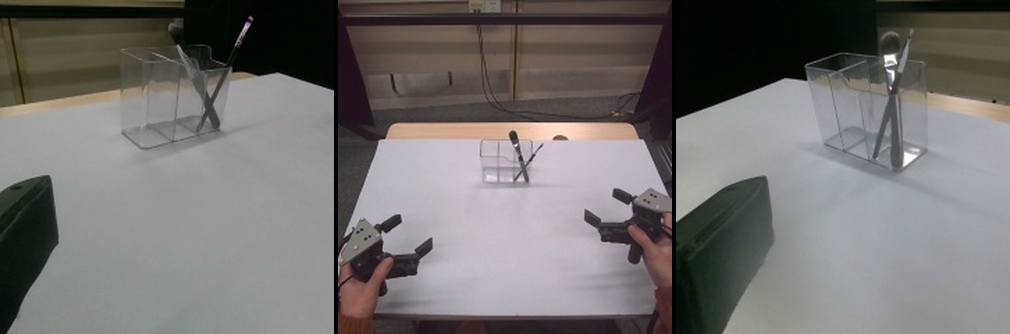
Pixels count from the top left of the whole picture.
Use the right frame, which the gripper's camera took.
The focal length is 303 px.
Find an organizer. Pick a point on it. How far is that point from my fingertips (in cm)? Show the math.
Where the fingertips would meet: at (913, 183), depth ≈ 11.2 cm
Organizer: at (870, 107), depth ≈ 29.6 cm
Ahead = object depth − fingertip depth = 29.6 − 11.2 = 18.4 cm
Right of the fingertips ≈ -2.8 cm
Down from the fingertips ≈ -6.4 cm
Straight-line distance = √(ahead² + right² + down²) = √(18.4² + (-2.8)² + (-6.4)²) = 19.7 cm
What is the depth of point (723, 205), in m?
0.071
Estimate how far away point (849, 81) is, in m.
0.337
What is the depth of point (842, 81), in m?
0.303
